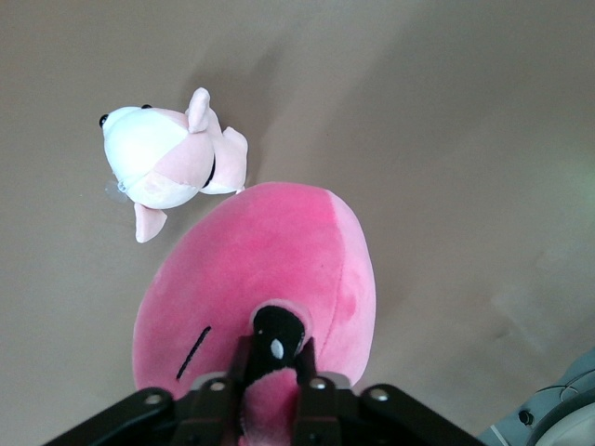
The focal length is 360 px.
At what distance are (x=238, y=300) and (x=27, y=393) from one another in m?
0.735

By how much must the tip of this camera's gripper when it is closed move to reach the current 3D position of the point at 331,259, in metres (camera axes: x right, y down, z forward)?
(0.026, -0.043, 0.007)

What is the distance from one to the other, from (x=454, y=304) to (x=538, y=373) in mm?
243

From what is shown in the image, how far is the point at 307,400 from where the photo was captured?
0.354 ft

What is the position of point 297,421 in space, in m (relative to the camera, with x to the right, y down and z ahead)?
(-0.001, 0.051, 0.092)

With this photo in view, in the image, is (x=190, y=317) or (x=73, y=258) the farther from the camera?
(x=73, y=258)

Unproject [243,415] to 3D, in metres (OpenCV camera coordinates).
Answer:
(-0.020, 0.067, 0.125)

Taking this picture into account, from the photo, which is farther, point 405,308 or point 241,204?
point 405,308

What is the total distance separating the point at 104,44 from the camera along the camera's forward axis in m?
0.450

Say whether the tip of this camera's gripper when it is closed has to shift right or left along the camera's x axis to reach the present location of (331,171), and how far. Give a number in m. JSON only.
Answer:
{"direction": "right", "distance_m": 0.056}

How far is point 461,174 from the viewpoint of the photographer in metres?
0.522

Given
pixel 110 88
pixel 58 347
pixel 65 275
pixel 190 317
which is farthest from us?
pixel 58 347

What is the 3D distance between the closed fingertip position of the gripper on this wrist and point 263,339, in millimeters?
27

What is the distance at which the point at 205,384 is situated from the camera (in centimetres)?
11.8

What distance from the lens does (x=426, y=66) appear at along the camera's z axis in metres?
0.468

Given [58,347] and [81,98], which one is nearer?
[81,98]

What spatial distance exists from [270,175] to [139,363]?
37.8 cm

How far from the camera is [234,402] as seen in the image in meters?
0.117

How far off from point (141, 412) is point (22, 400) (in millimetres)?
774

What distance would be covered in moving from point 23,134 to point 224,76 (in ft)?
0.947

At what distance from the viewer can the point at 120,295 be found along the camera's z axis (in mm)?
584

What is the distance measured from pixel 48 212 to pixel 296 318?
53.4 centimetres

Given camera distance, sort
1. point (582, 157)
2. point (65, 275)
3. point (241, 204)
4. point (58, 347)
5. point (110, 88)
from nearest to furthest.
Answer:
point (241, 204)
point (110, 88)
point (582, 157)
point (65, 275)
point (58, 347)

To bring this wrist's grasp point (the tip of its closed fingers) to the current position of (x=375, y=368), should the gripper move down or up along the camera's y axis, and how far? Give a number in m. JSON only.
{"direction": "down", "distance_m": 0.202}

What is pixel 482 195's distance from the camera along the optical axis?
0.535 metres

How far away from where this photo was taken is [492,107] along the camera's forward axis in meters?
0.488

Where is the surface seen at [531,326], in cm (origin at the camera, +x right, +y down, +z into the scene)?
(40.5, 17.9, 62.3)
